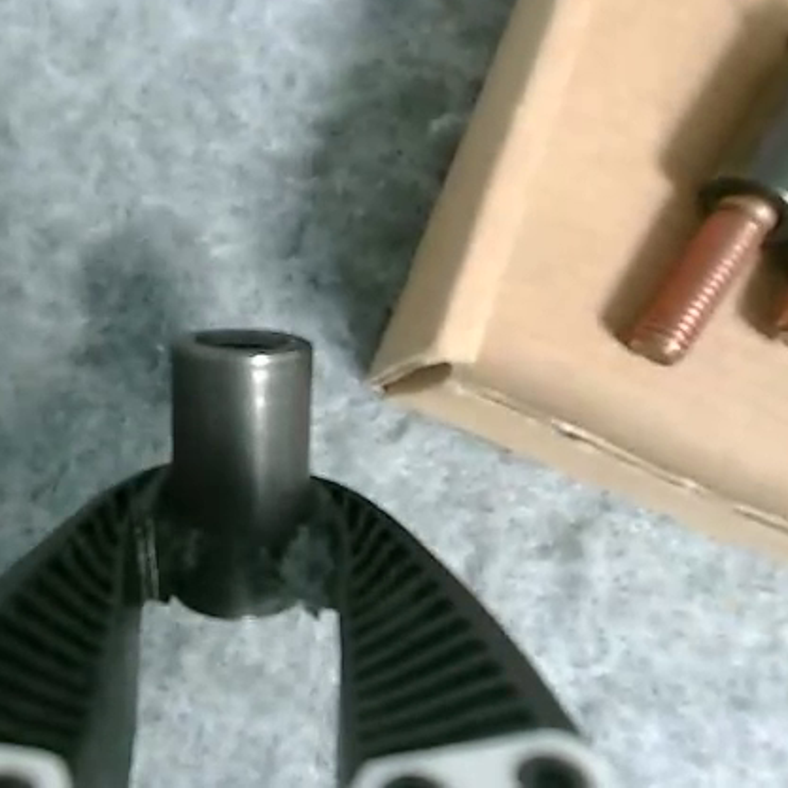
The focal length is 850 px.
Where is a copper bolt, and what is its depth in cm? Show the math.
Pixel: (728, 239)
Edges: (646, 358), (758, 196)
Span in the image = √((758 − 646)² + (358 − 196)²) = 197 px
Physical span ≈ 3.2 cm
Depth = focal length × physical span / span in the image = 850 × 3.2 / 197 = 13.8 cm
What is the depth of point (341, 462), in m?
0.139
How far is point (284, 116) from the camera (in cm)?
14.8
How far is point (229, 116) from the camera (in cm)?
14.6
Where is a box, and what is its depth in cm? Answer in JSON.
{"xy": [662, 4], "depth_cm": 15.9}
